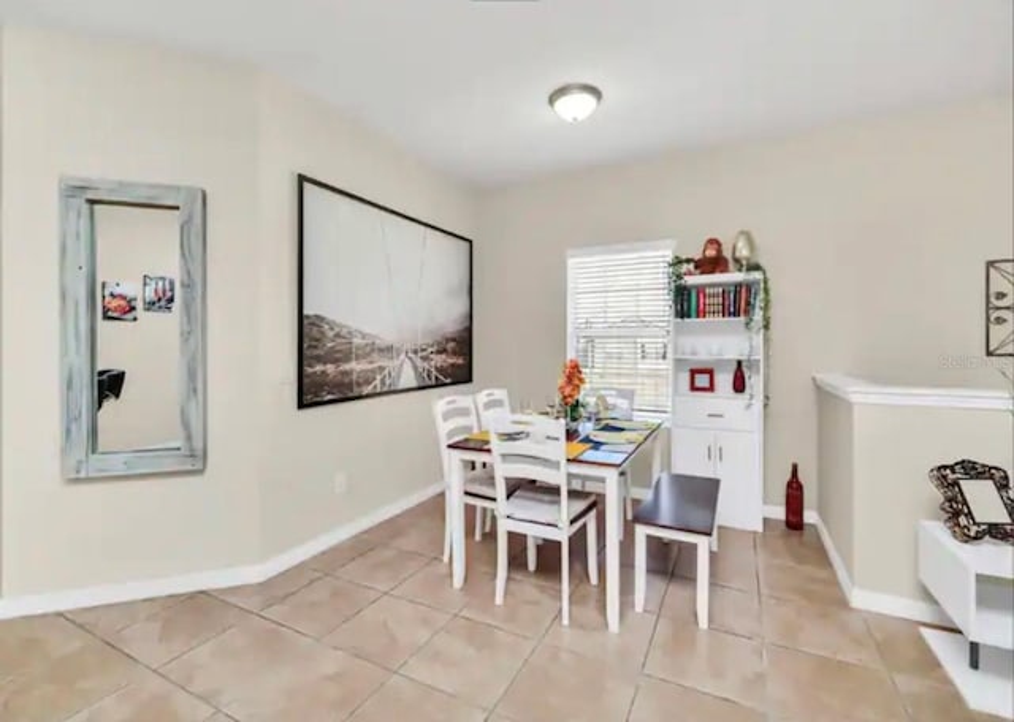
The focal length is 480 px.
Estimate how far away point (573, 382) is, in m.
2.73
